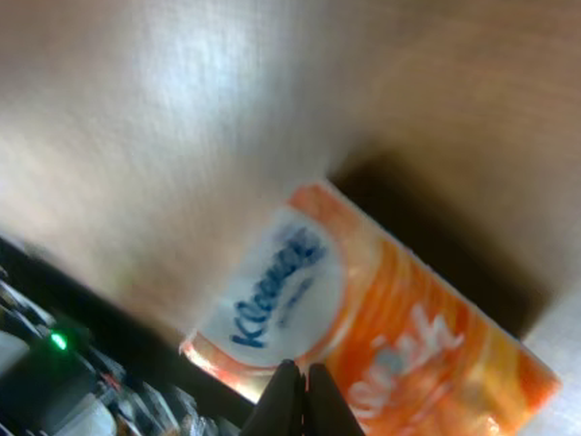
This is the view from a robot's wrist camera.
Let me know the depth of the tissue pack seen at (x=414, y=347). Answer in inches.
Somewhere near 3.9 inches.
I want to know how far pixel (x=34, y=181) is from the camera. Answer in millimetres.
It's about 252 millimetres away.
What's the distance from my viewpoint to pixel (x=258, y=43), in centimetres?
I'd estimate 10.4 centimetres.
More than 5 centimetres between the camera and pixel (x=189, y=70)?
Yes.
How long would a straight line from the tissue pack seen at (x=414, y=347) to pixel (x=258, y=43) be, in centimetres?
Around 8.0 centimetres, point to point.
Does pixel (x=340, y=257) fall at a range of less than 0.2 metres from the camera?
Yes.
